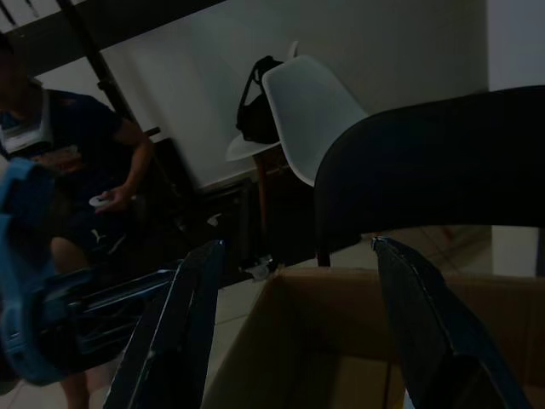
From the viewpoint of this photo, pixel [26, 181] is 18.5 centimetres away.
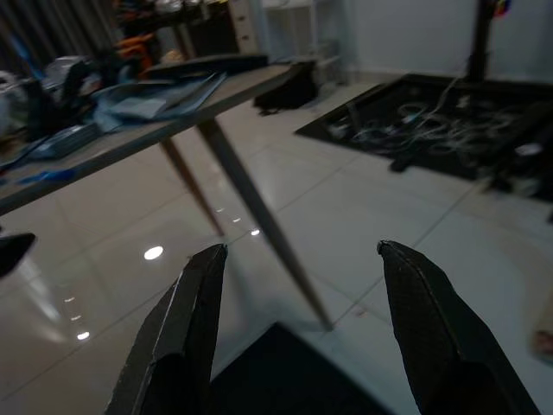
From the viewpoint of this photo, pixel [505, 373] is 6.3 centimetres away.
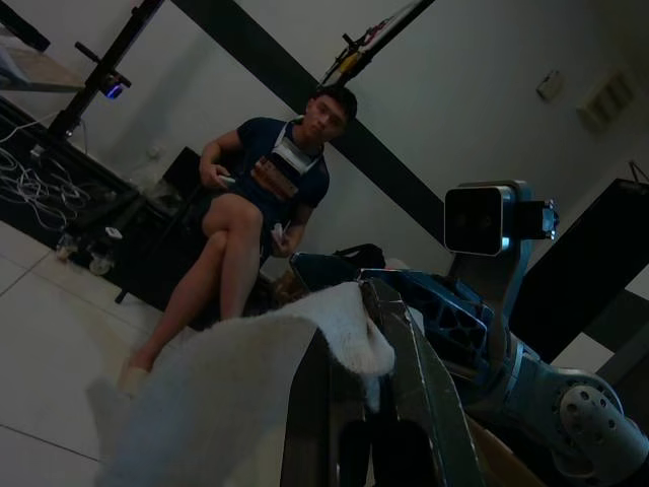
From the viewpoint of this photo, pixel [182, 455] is 7.7 centimetres away.
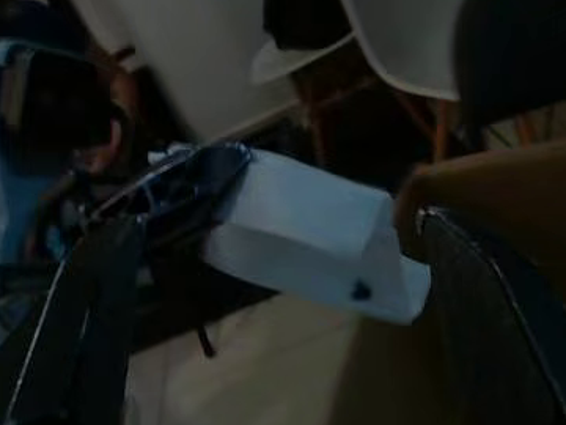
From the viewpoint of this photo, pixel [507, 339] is 8.2 centimetres away.
